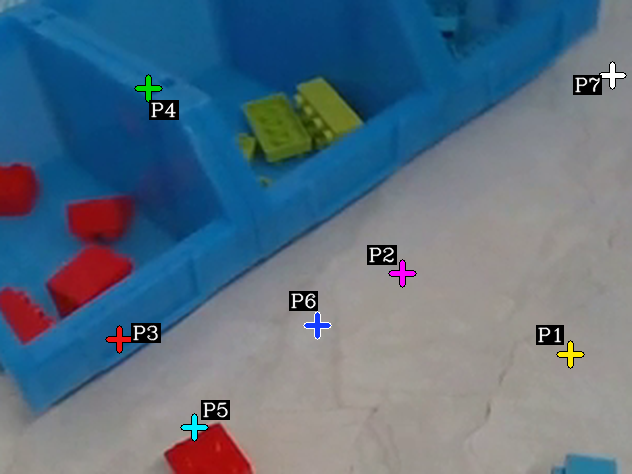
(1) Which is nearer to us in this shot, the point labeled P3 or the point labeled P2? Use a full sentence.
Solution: Of the two, the point labeled P3 and the point labeled P2, the one nearest the camera is the point labeled P3.
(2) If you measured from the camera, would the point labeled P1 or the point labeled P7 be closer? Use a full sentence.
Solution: Of the point labeled P1 and the point labeled P7, nearest the camera position is the point labeled P1.
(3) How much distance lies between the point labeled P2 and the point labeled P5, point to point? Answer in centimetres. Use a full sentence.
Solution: The real-world distance between the point labeled P2 and the point labeled P5 is approximately 15.1 cm.
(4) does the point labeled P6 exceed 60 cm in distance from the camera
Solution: no
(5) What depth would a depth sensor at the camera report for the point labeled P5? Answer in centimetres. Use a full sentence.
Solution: The point labeled P5 is at a depth of 40.8 cm.
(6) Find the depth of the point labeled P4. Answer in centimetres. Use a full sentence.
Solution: The image puts the point labeled P4 at a depth of 44.2 cm.
